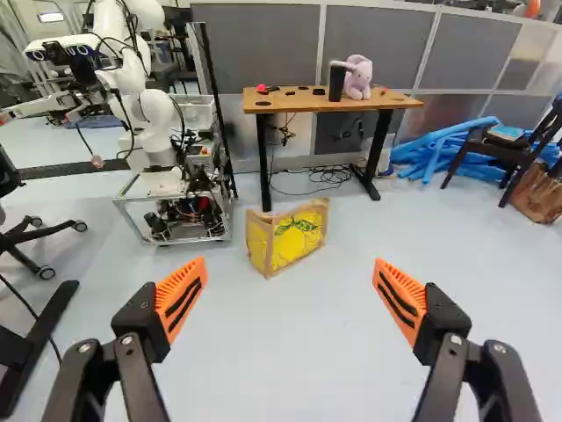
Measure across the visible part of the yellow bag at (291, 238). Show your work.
True size ~ 46.7 cm
Edges: (246, 245), (325, 234)
Size in pixels = sqrt((325 - 246)**2 + (245 - 234)**2) = 80 px
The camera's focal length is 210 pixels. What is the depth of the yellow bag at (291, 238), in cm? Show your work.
Depth = focal length * true size / size in pixels = 210 * 46.7 / 80 = 122.6 cm
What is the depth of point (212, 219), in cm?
122.3
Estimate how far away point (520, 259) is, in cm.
122.8
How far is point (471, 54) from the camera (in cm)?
168.1
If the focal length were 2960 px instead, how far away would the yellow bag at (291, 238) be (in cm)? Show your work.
Depth = focal length * true size / size in pixels = 2960 * 46.7 / 80 = 1727.9 cm
